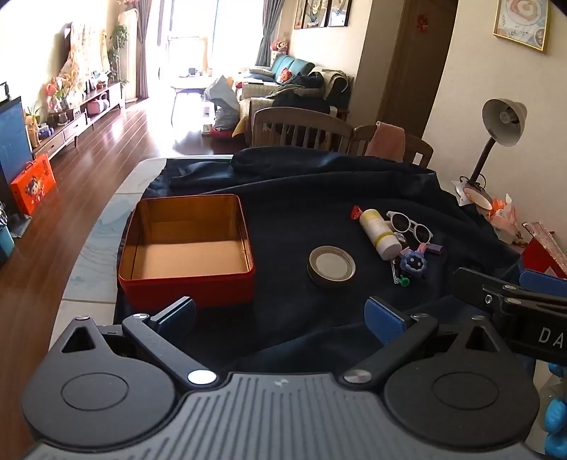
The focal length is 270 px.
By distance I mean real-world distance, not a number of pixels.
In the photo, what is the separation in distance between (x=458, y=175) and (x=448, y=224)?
2.327ft

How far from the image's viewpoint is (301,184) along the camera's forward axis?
544mm

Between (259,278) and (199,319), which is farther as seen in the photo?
(259,278)

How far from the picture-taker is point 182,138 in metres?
2.616

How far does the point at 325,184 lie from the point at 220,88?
2.216m

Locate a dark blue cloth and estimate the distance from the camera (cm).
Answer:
(319,184), 55.8 cm

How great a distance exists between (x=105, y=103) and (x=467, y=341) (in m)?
4.124

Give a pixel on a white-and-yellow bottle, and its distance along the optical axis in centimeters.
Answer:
(378, 233), 46.6 centimeters

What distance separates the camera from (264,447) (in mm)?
36

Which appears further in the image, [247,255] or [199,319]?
[247,255]

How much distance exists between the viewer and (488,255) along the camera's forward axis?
0.473m

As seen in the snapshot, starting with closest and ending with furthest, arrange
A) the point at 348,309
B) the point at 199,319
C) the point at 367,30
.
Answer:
the point at 199,319
the point at 348,309
the point at 367,30

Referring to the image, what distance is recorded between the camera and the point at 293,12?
10.784 feet

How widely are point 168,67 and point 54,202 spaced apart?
3.286 meters

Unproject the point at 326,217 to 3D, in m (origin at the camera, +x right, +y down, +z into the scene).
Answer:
(0.094, -0.039, 0.540)

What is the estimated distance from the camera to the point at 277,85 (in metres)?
2.382

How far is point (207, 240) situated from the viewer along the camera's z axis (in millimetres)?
451

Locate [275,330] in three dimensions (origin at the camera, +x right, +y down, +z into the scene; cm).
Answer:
(-0.7, 12.5, 33.8)

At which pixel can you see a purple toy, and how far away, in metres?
(413, 264), 0.415 metres

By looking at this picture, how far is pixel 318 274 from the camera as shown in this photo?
392mm
